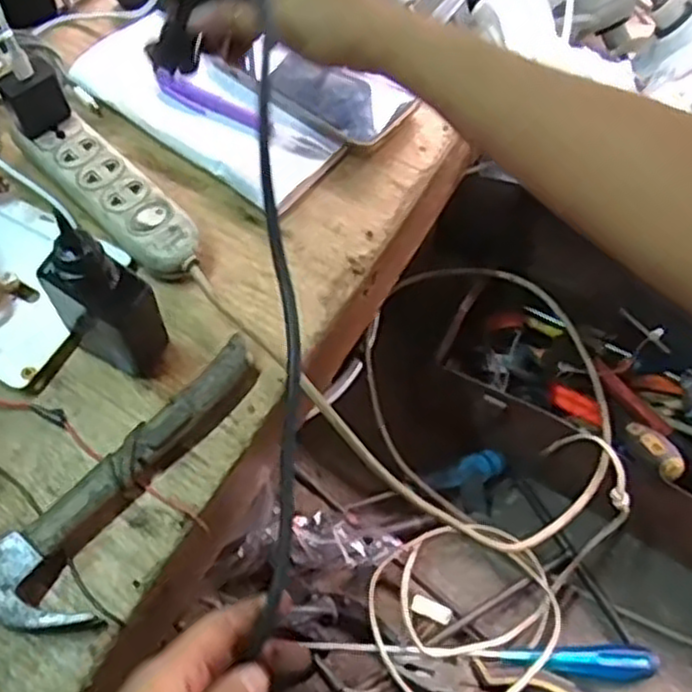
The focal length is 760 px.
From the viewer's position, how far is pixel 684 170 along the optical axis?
1.188 ft

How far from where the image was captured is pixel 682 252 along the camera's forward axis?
0.360m

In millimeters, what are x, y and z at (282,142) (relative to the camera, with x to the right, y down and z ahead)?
(-47, -151, 554)

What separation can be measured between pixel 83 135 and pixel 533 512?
553 millimetres

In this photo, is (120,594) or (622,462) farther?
(622,462)

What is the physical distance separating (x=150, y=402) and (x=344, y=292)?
0.485 ft

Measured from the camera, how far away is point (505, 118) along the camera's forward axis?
387 millimetres

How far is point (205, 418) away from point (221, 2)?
0.241 metres

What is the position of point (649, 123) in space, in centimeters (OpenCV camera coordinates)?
(14.8, -10.9, 37.0)

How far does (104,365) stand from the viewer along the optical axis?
18.88 inches

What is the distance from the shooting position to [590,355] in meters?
0.712

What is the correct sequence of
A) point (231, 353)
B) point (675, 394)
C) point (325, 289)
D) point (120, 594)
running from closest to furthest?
1. point (120, 594)
2. point (231, 353)
3. point (325, 289)
4. point (675, 394)

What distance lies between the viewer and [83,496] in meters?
0.423

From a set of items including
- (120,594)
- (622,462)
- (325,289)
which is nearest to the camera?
(120,594)

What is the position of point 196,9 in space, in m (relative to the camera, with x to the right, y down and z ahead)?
(-0.083, -0.187, 0.409)

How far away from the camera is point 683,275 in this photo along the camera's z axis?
36.5 cm

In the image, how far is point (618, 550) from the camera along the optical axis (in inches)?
30.45

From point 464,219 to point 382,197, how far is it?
15.36 inches

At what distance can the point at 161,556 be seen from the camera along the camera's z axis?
42.9 centimetres

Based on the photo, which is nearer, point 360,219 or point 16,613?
point 16,613

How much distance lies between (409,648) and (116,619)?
0.345m

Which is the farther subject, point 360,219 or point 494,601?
point 494,601

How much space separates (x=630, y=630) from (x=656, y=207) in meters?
0.517
